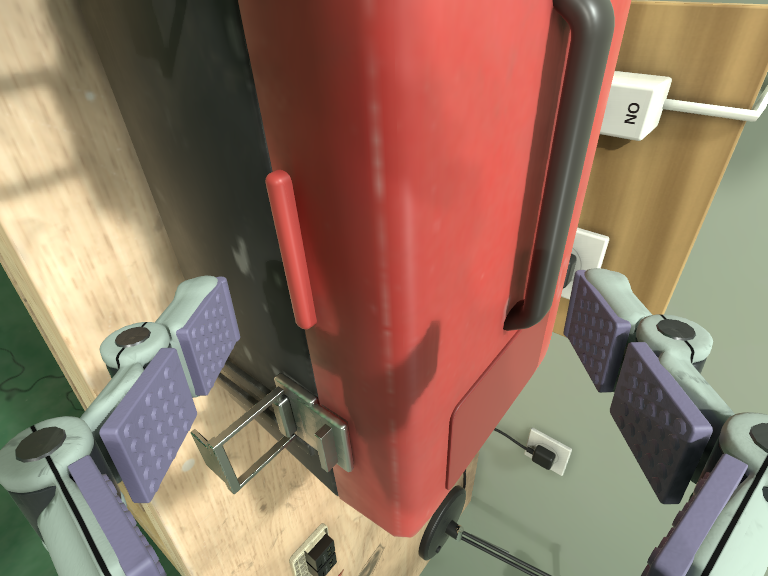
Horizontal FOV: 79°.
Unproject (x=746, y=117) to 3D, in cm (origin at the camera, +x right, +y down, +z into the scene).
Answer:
(27.3, -12.8, 35.0)

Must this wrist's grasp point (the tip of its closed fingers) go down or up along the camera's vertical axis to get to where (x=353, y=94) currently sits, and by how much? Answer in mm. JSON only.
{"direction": "up", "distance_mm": 58}

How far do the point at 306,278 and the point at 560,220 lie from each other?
11.5cm

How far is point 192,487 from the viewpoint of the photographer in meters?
0.371

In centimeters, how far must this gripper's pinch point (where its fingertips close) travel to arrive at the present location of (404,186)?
3.6

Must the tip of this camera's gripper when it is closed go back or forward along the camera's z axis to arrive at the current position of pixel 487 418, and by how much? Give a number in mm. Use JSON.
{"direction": "forward", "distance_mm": 158}

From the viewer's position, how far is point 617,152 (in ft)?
1.392

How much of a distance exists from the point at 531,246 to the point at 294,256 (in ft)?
0.440

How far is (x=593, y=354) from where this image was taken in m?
0.122

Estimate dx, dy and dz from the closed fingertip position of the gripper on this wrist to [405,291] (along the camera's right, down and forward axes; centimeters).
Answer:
(0.3, -0.5, 2.2)

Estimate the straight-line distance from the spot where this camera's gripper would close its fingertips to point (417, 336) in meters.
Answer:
0.041

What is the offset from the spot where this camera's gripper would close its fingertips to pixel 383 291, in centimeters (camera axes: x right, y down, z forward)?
(-0.5, -0.5, 2.3)

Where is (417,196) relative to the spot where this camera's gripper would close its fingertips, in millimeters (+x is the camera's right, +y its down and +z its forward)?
(6, -34, 3)

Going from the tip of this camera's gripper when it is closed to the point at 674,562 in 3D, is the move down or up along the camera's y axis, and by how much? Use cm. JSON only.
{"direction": "down", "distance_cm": 3.1}

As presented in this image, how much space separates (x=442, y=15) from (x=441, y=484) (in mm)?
244

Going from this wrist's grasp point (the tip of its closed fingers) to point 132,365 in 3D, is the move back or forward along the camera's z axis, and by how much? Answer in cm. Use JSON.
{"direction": "back", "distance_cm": 3.6}

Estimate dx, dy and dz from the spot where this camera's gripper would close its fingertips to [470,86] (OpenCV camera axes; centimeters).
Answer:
(2.2, -6.8, 0.3)

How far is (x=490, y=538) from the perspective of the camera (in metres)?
1.238

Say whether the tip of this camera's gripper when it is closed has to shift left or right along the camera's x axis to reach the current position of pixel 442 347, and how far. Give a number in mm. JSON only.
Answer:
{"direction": "right", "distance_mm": 21}

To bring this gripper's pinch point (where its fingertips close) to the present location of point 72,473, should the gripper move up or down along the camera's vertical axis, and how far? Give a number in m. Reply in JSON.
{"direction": "down", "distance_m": 0.025}
